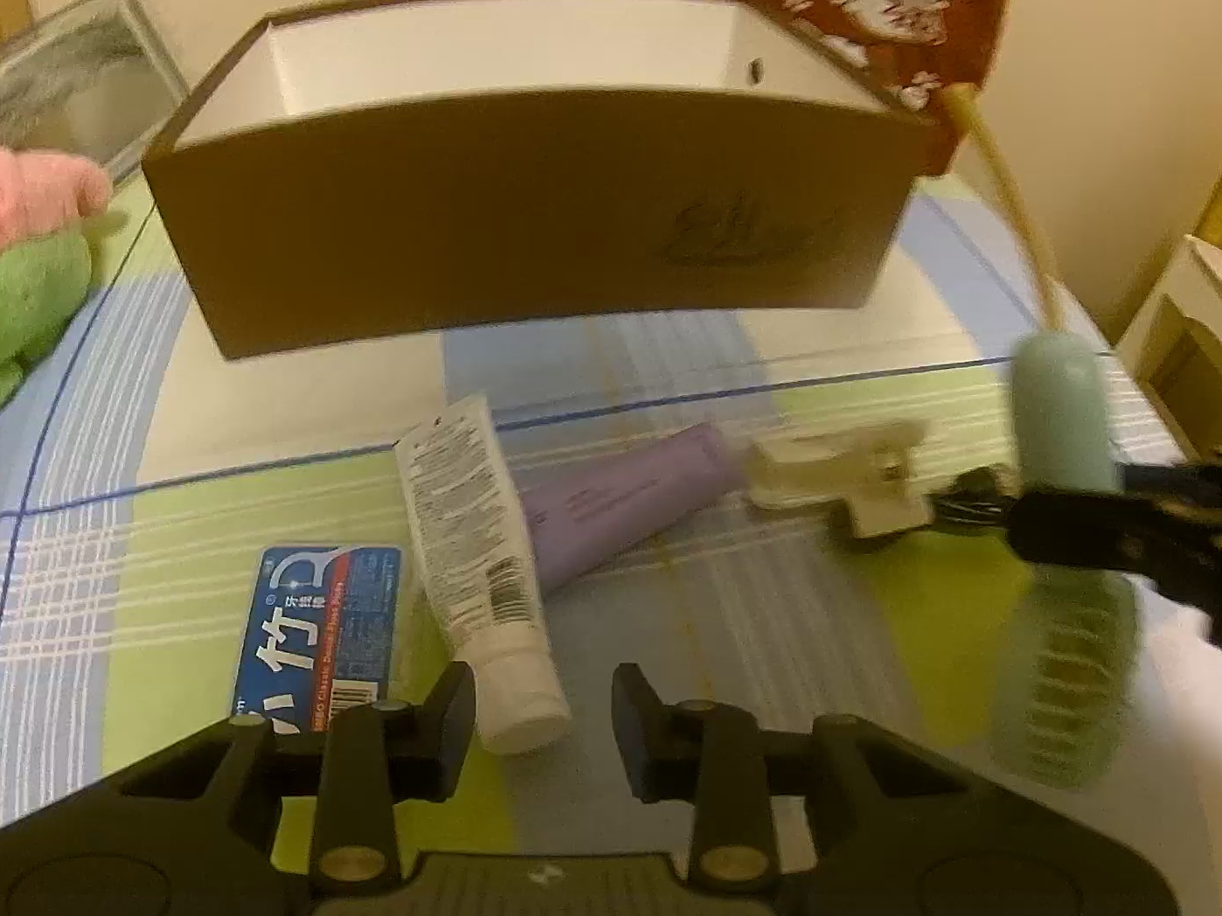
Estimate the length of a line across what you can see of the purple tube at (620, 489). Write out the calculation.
Physical size ≈ 3.2 cm
Opposite edges: (604, 458), (645, 537)
Size in the image = sqrt((645 - 604)^2 + (537 - 458)^2) = 89 px
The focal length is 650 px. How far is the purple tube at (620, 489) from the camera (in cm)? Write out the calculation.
Depth = focal length * physical size / size in the image = 650 * 3.2 / 89 = 23.4 cm
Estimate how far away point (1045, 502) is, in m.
0.12
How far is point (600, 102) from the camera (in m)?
0.21
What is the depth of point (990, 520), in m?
0.23
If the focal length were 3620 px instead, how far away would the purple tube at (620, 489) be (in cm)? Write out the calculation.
Depth = focal length * physical size / size in the image = 3620 * 3.2 / 89 = 130.2 cm
